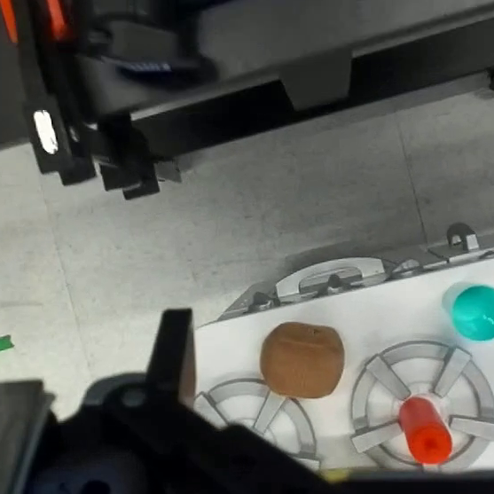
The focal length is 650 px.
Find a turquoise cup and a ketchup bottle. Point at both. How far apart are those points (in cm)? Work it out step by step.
Turquoise cup: at (480, 309), depth ~ 54.7 cm
Ketchup bottle: at (423, 432), depth ~ 52.9 cm
Gap in the image plane ~ 11.2 cm
Depth gap = 54.7 - 52.9 = 1.8 cm
Straight-line distance = sqrt(gap in the image plane**2 + depth gap**2) = sqrt(11.2**2 + 1.8**2) = 11.3 cm
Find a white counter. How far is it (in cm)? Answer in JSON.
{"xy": [391, 321], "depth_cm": 62.2}
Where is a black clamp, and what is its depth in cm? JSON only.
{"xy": [43, 77], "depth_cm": 30.9}
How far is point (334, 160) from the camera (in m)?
1.071
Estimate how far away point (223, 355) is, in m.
0.645
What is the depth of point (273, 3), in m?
0.317
